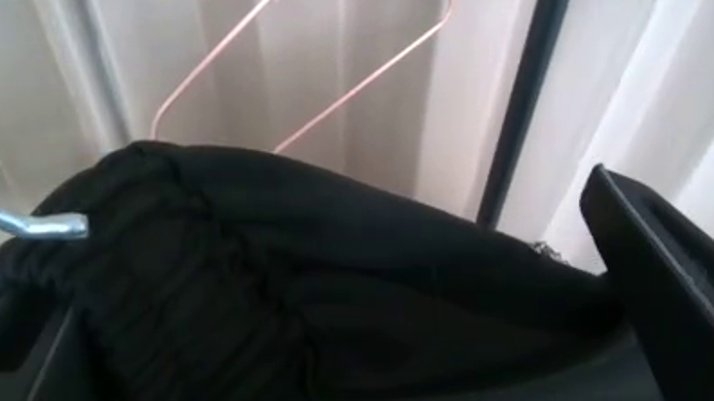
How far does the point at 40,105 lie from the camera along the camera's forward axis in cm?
77.4

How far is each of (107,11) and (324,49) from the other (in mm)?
254

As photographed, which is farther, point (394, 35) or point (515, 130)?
point (394, 35)

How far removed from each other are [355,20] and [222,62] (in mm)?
175

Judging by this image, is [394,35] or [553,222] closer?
[394,35]

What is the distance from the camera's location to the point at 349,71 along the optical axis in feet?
2.422

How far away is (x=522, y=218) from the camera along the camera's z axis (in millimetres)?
926

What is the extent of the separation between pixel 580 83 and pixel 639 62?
0.222 ft

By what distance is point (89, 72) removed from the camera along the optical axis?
71.0 centimetres

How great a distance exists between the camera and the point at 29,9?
667 mm

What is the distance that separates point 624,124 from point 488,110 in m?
0.177

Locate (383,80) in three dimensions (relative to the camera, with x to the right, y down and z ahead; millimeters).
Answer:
(33, -151, 743)

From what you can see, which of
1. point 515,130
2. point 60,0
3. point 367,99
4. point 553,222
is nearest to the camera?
point 515,130

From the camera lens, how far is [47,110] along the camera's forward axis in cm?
78.0

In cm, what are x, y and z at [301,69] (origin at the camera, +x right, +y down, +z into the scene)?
(-7.0, -16.3, 73.0)

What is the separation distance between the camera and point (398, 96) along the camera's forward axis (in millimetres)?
759

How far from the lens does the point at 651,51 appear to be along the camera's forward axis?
692 millimetres

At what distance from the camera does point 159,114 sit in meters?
0.773

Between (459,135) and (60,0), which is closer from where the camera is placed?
(60,0)

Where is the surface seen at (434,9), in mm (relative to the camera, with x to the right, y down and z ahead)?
(85, -212, 661)

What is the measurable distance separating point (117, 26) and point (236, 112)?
183 millimetres

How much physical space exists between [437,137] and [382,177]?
0.117m

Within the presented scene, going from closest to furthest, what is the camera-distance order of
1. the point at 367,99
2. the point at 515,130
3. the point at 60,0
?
the point at 515,130 → the point at 60,0 → the point at 367,99
